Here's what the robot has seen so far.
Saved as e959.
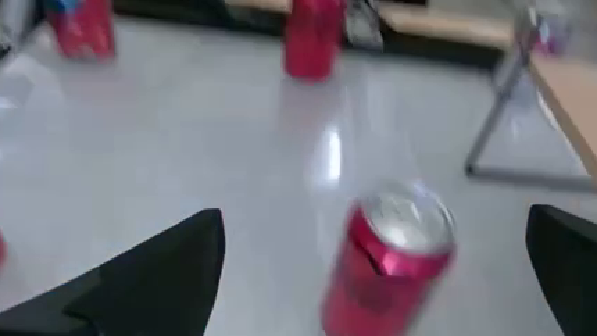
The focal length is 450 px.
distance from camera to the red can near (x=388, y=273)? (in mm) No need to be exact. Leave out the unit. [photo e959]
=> 242
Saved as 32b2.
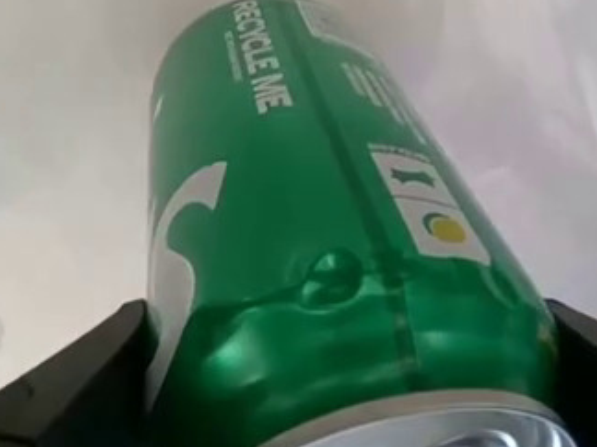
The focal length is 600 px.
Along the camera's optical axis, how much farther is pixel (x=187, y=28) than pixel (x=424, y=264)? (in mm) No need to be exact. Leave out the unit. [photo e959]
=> 392
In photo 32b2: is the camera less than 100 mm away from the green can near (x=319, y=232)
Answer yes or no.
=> Yes
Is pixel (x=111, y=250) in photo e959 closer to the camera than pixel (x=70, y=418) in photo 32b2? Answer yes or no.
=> No
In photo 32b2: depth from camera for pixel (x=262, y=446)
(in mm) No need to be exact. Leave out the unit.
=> 70
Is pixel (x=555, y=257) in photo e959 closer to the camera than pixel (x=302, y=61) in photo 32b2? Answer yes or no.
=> Yes
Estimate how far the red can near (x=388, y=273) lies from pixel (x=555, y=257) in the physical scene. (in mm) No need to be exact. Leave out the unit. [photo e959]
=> 156
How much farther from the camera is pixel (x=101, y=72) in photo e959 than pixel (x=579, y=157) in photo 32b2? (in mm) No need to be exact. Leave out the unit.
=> 335
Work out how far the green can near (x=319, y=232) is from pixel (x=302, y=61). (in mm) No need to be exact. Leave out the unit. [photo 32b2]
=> 48
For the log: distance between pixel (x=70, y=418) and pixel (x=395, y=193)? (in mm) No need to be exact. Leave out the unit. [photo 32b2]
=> 51
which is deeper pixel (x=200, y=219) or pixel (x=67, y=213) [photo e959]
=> pixel (x=67, y=213)
